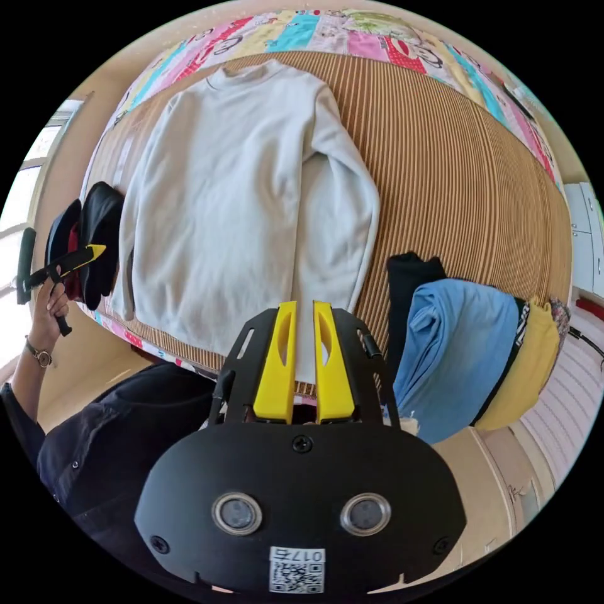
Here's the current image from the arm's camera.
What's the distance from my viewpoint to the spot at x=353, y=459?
3.9 cm
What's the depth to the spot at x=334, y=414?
5.9 cm
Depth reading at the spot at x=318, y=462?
3.9 cm
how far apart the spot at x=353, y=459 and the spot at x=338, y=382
3.3 cm
